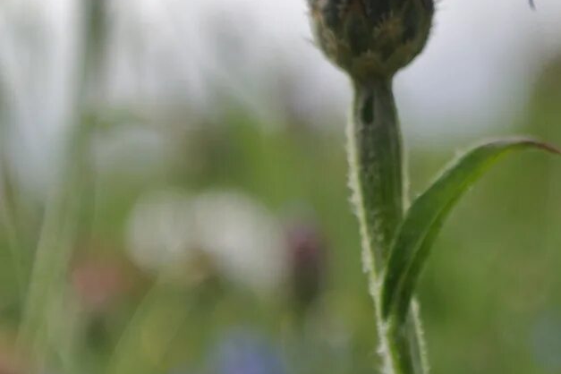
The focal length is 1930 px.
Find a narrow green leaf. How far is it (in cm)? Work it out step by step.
Pixel: (435, 217)
Edge pixels: (380, 315), (513, 137)
Apparent span = sqrt((513 - 380)^2 + (315 - 137)^2) = 222 px
Actual span: about 1.8 cm
Depth = focal length * actual span / apparent span = 1930 * 1.8 / 222 = 15.6 cm
